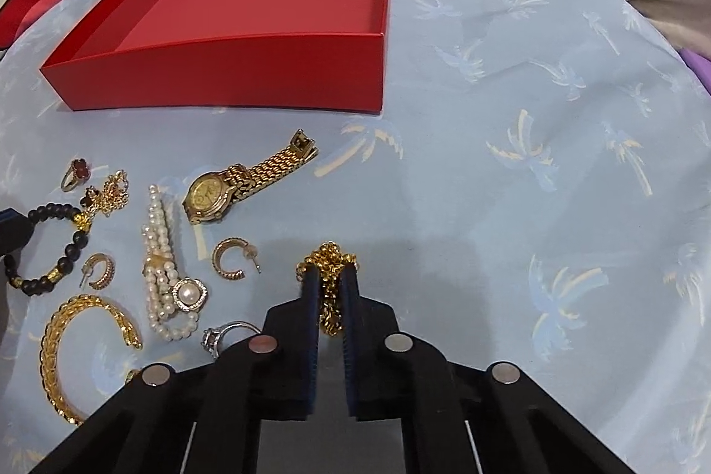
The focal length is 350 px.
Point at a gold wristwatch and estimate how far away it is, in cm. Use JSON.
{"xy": [213, 193], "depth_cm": 14.7}
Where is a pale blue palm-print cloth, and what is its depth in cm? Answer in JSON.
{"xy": [550, 201], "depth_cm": 14.3}
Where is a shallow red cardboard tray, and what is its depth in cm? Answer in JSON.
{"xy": [259, 11], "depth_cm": 24.3}
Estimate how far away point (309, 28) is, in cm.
22.3
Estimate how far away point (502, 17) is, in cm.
23.4
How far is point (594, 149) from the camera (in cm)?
16.1
